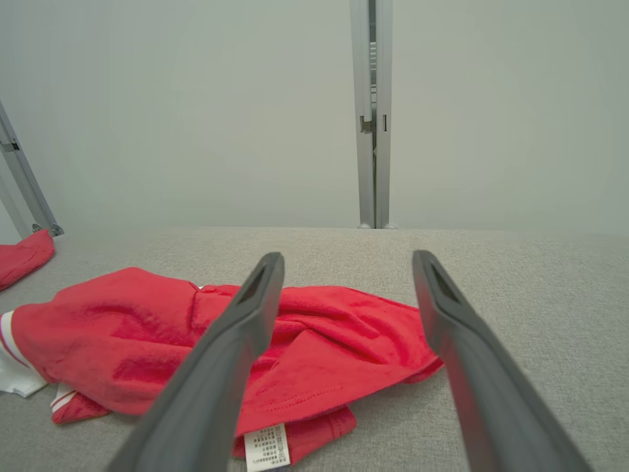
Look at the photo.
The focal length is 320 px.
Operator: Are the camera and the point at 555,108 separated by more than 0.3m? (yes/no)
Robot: yes
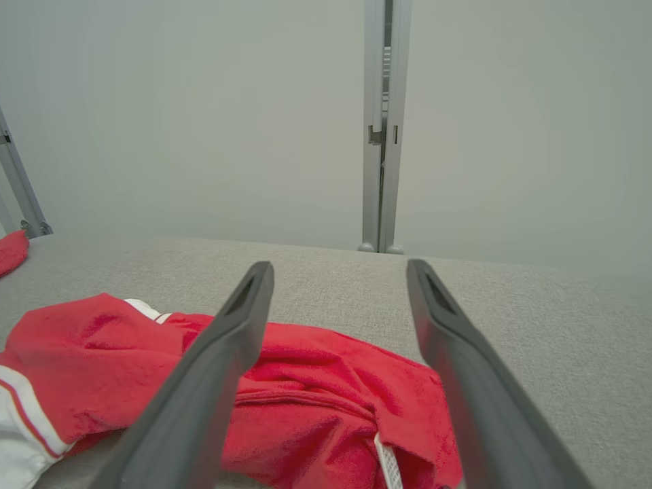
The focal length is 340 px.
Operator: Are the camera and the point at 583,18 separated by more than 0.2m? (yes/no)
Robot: yes
